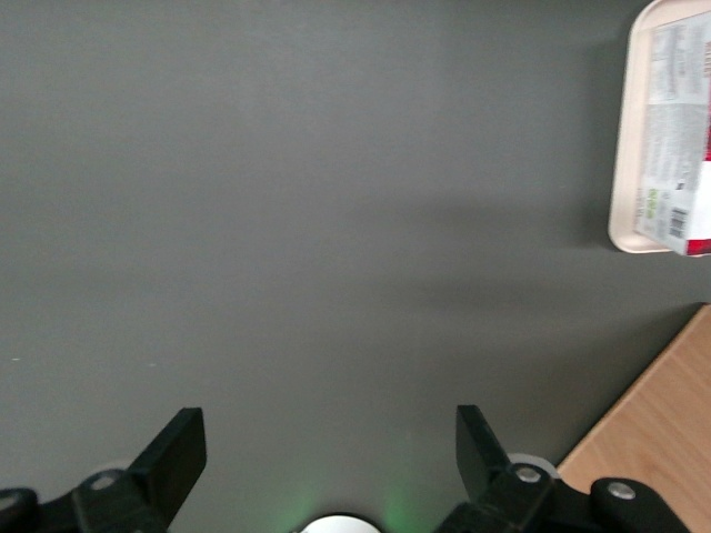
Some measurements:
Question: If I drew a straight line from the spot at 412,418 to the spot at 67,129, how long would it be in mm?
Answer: They're about 586mm apart.

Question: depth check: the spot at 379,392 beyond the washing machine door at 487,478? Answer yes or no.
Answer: I'd need a view that shows the washing machine door, and this one doesn't.

